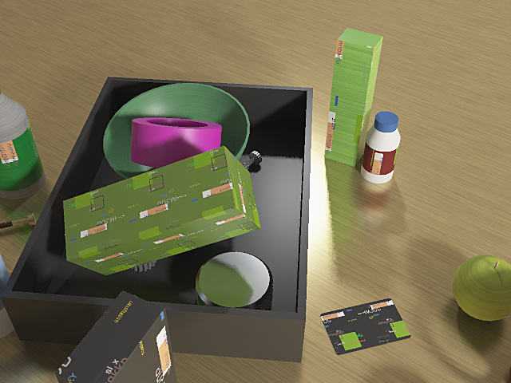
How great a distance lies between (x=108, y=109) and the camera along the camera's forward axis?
87.4cm

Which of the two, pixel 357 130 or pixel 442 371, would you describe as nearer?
pixel 442 371

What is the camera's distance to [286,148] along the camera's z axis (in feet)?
2.89

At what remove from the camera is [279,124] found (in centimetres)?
90.6

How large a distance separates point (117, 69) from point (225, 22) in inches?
9.76

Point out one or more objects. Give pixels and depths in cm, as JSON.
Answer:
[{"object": "bottle", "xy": [381, 148], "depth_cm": 79.0}, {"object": "box", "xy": [160, 213], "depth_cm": 61.9}]

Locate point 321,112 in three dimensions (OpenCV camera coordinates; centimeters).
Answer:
(10.4, -12.4, 95.0)

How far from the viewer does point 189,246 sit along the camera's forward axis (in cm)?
66.8

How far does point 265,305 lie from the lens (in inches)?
25.60

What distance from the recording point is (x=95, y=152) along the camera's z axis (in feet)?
2.71

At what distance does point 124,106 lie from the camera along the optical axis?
2.619ft

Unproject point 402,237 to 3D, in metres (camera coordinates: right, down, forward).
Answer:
(0.185, 0.058, 0.757)

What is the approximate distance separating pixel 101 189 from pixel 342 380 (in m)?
0.32

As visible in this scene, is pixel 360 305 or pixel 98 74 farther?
pixel 98 74

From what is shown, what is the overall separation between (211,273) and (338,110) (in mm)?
292

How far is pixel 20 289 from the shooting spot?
620 mm

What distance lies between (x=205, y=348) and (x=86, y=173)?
0.31 meters

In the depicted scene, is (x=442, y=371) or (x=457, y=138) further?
(x=457, y=138)
